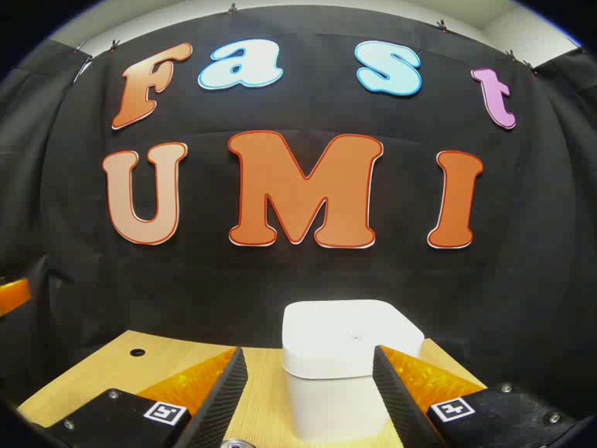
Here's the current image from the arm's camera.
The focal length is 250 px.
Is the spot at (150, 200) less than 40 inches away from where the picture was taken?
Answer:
yes
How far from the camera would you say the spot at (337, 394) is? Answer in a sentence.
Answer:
The spot at (337, 394) sits 9.7 inches from the camera.
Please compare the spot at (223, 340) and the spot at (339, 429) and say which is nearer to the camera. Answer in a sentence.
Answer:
Of the spot at (223, 340) and the spot at (339, 429), the camera is closer to the spot at (339, 429).
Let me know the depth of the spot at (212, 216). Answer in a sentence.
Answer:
The spot at (212, 216) is at a depth of 22.7 inches.
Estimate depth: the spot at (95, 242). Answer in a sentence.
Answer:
Relative to the camera, the spot at (95, 242) sits at a depth of 23.2 inches.
